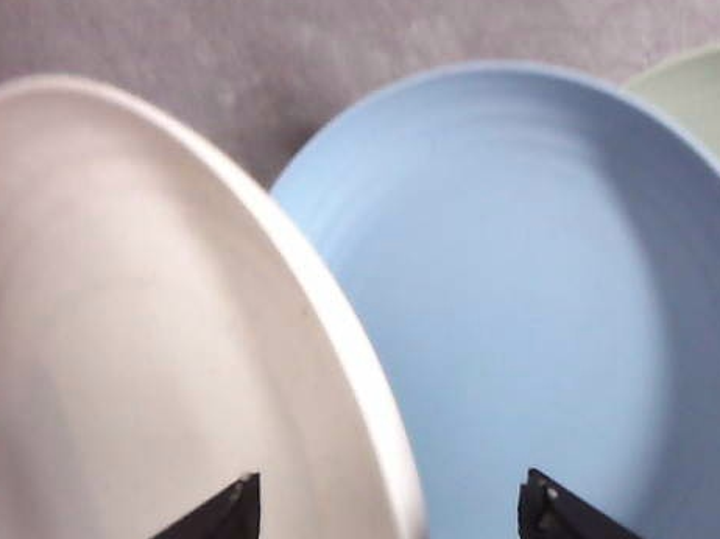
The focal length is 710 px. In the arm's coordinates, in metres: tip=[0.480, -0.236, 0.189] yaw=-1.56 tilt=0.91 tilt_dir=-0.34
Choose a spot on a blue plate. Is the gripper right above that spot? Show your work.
Blue plate: pixel (552, 354)
Going straight down, the gripper lands at: (392, 496)
Offset right in the image ≈ 0.080 m
Offset up in the image ≈ 0.070 m
Image right, in the arm's axes = (cos(yaw), sin(yaw)) = (cos(-1.56), sin(-1.56)) = (0.011, -1.000)
Image up, in the arm's axes = (-sin(yaw), cos(yaw)) = (1.000, 0.011)
Move = offset right * image right + offset up * image up = 0.080 * (0.011, -1.000) + 0.070 * (1.000, 0.011) = (0.071, -0.079) m
Target = tip + move = (0.480, -0.236) + (0.071, -0.079) = (0.551, -0.315) m
Distance to move = sqrt(0.071^2 + (-0.079)^2) = 0.106 m
Lined up (within 0.02 m)? 0.106 >= 0.02, so no
